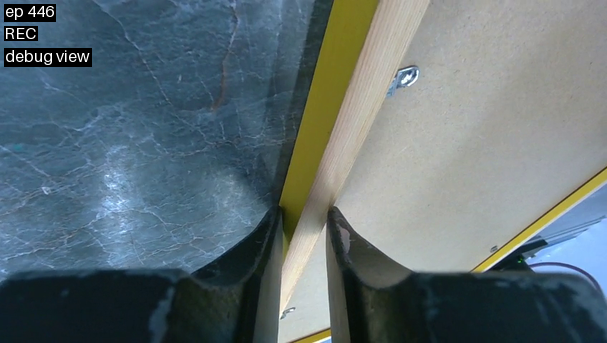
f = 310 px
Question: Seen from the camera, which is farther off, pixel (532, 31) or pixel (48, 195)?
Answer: Pixel (532, 31)

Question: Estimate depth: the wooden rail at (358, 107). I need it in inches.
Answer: Approximately 4.0 in

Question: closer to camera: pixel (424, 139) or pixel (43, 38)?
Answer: Pixel (43, 38)

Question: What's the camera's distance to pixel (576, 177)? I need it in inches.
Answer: Approximately 11.5 in

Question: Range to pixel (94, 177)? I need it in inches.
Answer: Approximately 4.0 in

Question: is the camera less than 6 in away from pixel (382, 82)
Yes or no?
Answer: Yes

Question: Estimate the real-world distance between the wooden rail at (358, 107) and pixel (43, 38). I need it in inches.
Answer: Approximately 3.3 in

